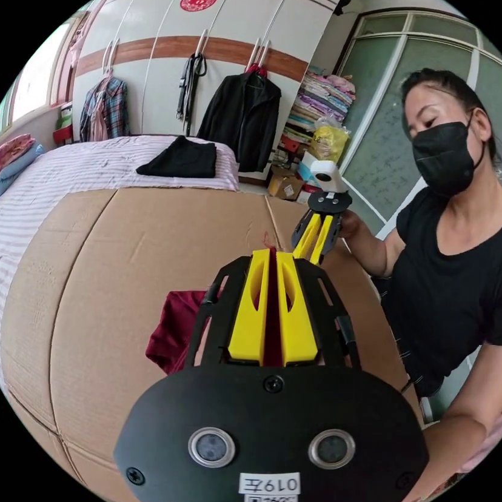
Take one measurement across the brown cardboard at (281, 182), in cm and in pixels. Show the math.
Physical size ≈ 47.7 cm
Opposite edges: (270, 180), (301, 188)
Apparent size = sqrt((301 - 270)^2 + (188 - 180)^2) = 32 px
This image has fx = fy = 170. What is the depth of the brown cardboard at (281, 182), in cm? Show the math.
Distance from the camera = focal length * physical size / apparent size = 170 * 47.7 / 32 = 253.4 cm
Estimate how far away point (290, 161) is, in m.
2.63
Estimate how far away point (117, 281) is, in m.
0.32
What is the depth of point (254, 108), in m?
1.59
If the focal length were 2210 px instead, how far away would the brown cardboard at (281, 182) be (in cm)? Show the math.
Distance from the camera = focal length * physical size / apparent size = 2210 * 47.7 / 32 = 3294.3 cm
